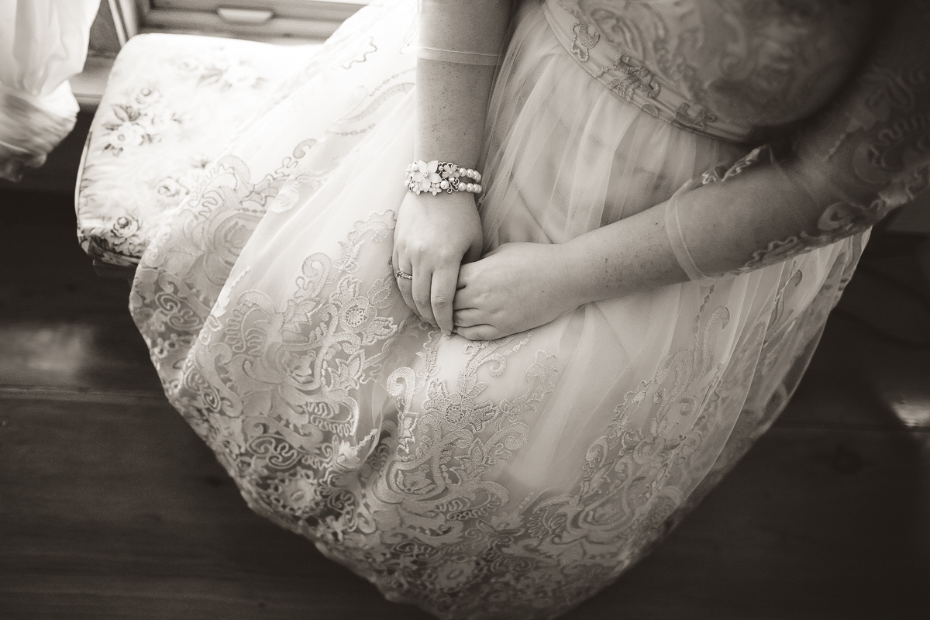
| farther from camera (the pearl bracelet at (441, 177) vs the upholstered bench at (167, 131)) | upholstered bench |
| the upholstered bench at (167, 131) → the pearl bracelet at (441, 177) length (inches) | 14.8 |
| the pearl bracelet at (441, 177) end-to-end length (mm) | 62 |
